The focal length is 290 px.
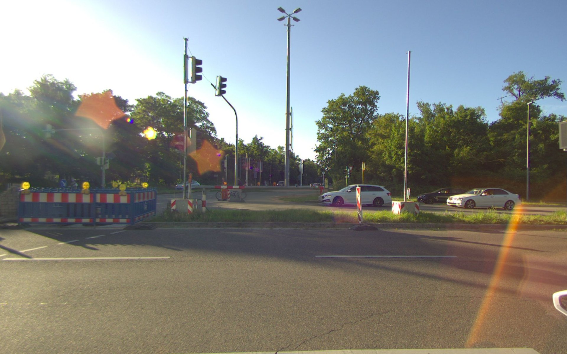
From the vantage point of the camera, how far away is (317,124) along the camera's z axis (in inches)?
2355

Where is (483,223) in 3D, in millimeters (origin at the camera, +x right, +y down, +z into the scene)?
(6740, 1447, 9922)

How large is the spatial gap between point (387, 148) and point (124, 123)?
149 ft

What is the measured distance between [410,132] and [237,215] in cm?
3234

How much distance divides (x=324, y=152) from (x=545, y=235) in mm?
52242

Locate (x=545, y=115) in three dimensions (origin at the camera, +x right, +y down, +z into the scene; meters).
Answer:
(33.01, -7.82, 36.95)

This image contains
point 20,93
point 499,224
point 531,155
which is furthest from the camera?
point 20,93

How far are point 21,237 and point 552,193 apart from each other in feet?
146

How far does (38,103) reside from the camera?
4673cm

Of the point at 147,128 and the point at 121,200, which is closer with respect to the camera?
the point at 121,200

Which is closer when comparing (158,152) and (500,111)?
(500,111)

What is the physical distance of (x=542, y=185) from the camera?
108 ft

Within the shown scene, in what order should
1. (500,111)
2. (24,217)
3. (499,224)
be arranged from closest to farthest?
(24,217)
(499,224)
(500,111)

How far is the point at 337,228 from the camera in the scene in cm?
878

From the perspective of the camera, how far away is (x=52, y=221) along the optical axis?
840 centimetres

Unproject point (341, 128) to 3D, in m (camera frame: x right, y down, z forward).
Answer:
(10.85, -9.41, 56.34)

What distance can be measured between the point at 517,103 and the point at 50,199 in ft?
162

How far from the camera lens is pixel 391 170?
36.1 metres

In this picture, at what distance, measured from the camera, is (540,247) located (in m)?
6.72

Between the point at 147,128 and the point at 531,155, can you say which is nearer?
the point at 531,155

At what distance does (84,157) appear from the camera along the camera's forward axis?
45.2 metres

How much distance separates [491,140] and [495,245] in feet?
147

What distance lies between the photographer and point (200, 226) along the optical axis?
29.4 feet
